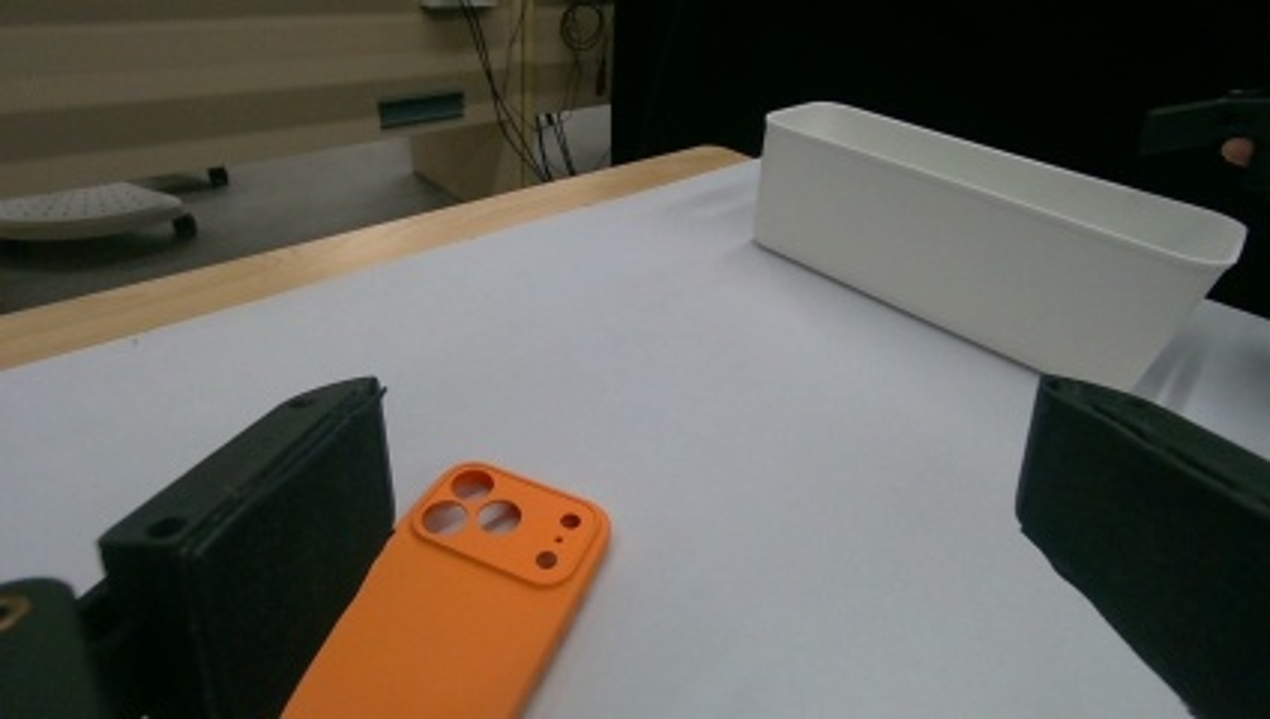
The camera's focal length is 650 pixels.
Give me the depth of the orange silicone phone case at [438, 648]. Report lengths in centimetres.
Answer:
20.4 centimetres
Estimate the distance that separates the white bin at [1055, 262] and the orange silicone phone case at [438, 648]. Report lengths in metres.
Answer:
0.355 metres
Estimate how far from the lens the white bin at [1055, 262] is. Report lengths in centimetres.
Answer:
34.9 centimetres
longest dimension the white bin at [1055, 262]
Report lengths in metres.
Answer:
0.250 metres
